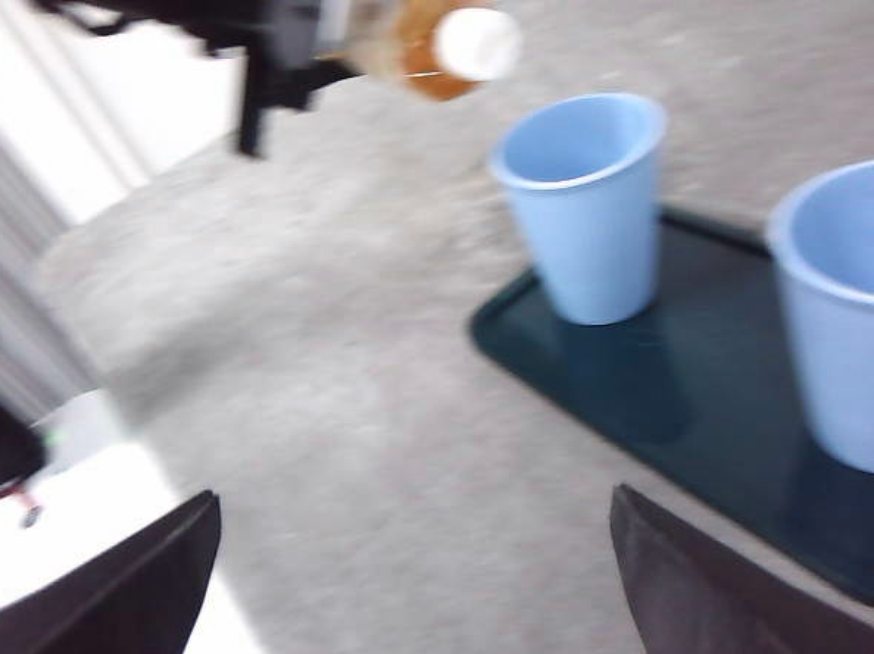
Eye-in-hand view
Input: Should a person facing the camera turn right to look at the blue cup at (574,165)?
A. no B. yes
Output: A
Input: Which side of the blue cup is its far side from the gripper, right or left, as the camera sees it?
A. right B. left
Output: A
